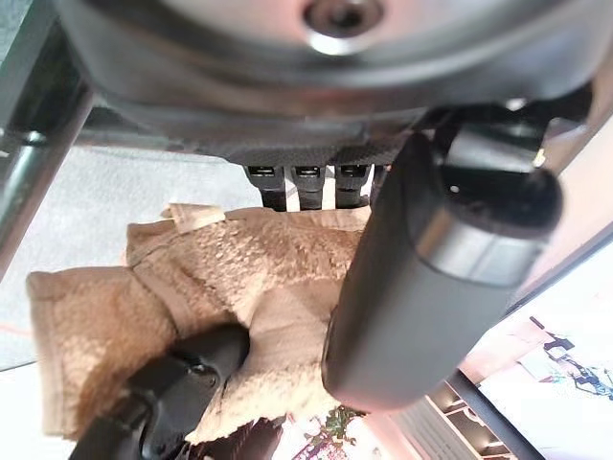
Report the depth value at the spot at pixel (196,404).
About 11.0 cm from the camera.
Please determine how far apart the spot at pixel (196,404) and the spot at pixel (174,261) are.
I'd say 5.8 cm.
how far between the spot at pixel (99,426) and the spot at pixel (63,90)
That's roughly 20.1 cm.
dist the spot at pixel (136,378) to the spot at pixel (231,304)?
Straight line: 4.1 cm.
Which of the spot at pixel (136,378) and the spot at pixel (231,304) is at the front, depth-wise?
That would be the spot at pixel (136,378).
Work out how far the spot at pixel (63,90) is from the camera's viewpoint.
18.1 cm or so.
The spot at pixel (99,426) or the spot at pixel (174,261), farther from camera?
Farther: the spot at pixel (174,261)
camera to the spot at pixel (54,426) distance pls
9.7 cm, roughly.
